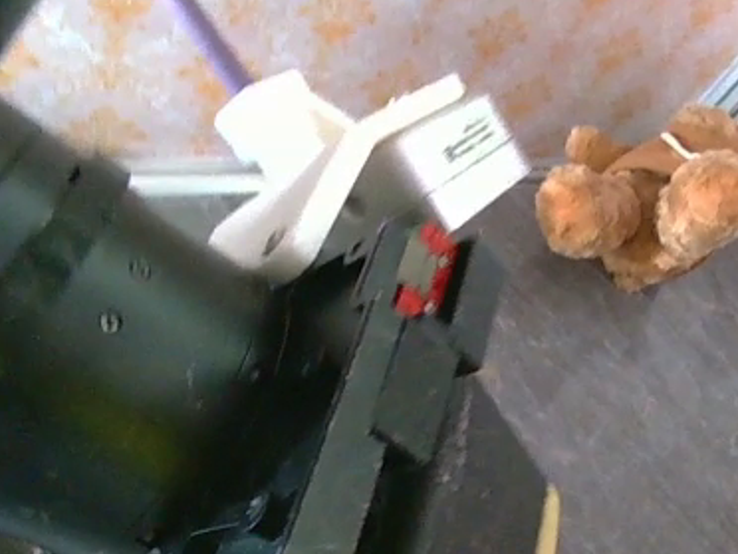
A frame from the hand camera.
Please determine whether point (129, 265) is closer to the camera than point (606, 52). yes
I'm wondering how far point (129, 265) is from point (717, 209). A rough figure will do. 0.47 m
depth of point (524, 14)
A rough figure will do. 0.62 m
